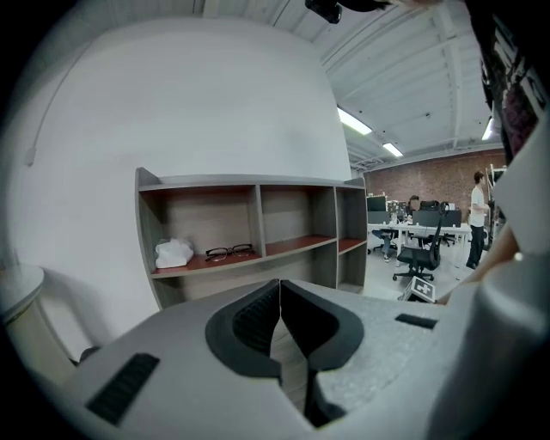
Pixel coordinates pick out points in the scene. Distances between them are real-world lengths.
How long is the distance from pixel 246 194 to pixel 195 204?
173mm

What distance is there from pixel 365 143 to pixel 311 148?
12.093 ft

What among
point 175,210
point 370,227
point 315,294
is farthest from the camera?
point 370,227

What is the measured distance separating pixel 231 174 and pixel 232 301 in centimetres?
43.5

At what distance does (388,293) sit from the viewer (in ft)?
4.184

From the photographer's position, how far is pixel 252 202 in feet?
1.257

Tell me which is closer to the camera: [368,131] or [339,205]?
[339,205]

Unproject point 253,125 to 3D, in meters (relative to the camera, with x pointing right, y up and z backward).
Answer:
(-0.097, 0.376, -0.452)

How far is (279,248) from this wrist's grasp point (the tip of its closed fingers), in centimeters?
31.4

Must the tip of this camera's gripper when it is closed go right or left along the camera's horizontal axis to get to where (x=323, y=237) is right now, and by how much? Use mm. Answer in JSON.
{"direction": "right", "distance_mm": 182}

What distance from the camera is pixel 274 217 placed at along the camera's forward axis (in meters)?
0.506

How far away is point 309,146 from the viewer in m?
0.576

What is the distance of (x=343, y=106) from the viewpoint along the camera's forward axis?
5.418 feet

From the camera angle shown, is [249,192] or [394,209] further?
[394,209]

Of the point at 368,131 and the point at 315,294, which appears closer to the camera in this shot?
the point at 315,294

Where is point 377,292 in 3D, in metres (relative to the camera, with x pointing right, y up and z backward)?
(1.371, -1.015, -1.367)

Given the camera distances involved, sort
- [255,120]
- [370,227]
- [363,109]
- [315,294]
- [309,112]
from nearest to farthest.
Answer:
[315,294] < [255,120] < [309,112] < [363,109] < [370,227]

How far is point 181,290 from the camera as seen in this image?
1.184 feet

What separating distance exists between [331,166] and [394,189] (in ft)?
17.380

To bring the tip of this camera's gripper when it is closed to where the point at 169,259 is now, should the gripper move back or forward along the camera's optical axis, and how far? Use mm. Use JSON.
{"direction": "forward", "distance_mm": 160}

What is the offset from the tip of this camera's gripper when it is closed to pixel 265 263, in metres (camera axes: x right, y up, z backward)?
(-0.053, -0.127, -0.392)

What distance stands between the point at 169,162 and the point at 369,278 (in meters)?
2.575

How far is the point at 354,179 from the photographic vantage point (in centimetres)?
62.0

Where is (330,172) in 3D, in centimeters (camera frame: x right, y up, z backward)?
(28.3, 24.6, -64.1)

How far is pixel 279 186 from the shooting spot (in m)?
0.399

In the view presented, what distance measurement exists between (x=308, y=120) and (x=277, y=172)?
0.369 metres

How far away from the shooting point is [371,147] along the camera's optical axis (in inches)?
120.75
